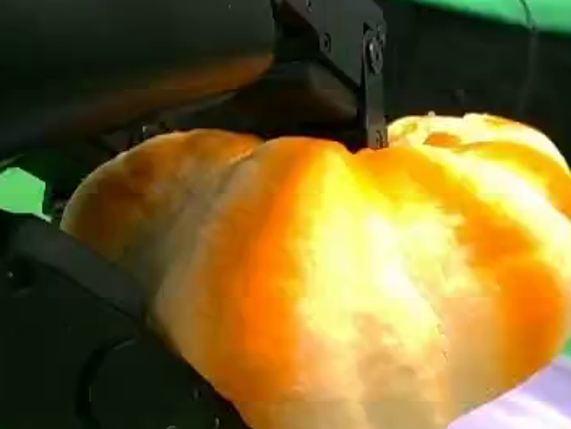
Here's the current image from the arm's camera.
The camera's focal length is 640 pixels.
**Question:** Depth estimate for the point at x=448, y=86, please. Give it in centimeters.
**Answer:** 74.5 centimetres

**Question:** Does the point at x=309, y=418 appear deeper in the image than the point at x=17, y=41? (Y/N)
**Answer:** Y

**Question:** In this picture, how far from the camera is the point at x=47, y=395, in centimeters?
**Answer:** 8.4 centimetres

